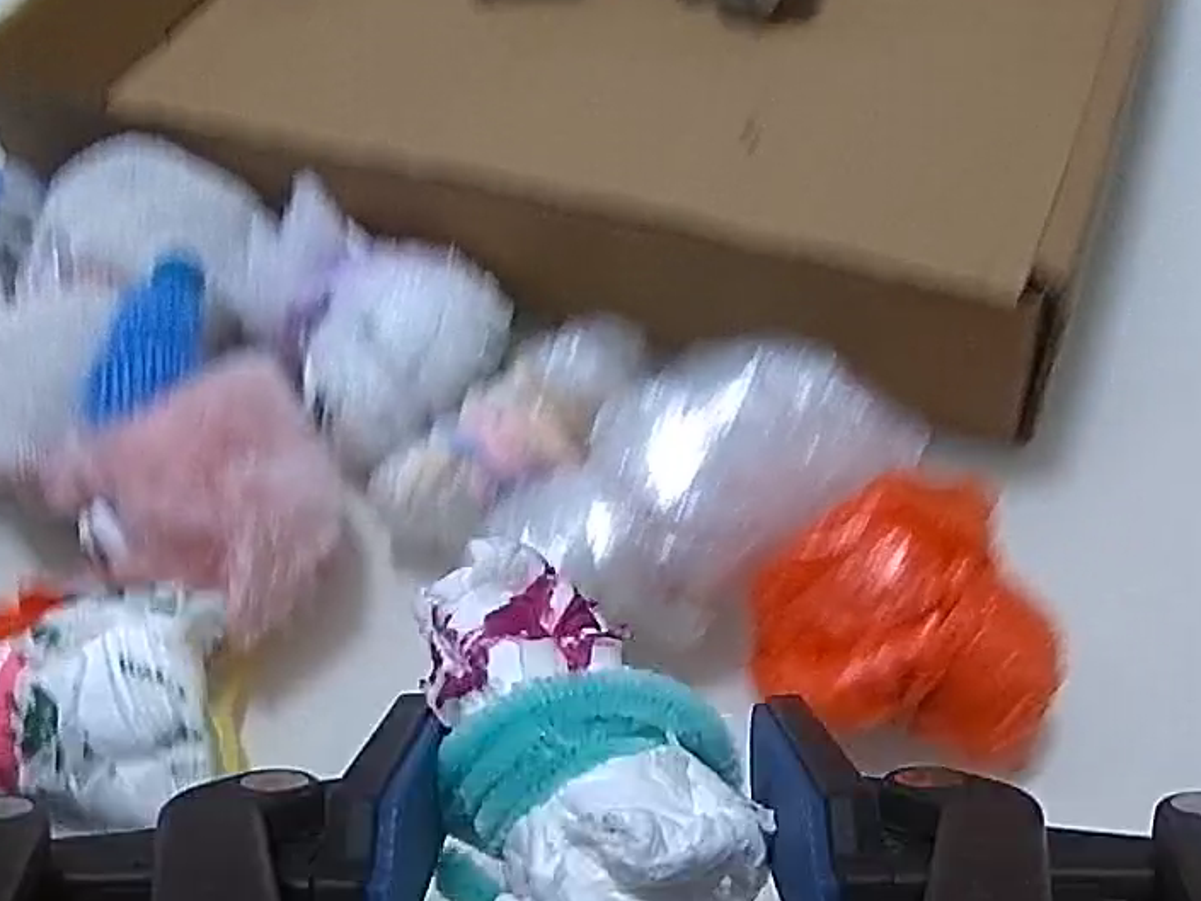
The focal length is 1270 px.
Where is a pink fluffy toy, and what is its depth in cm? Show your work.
Location: (215, 491)
Edge pixels: (148, 404), (273, 631)
Size in the image = sqrt((273 - 148)^2 + (631 - 404)^2) = 259 px
Actual size ≈ 5.0 cm
Depth = focal length * actual size / size in the image = 1270 * 5.0 / 259 = 24.5 cm
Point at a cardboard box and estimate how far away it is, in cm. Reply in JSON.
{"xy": [878, 176], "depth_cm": 31.1}
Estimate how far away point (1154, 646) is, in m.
0.228
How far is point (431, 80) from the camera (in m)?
0.365
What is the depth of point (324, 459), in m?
0.246
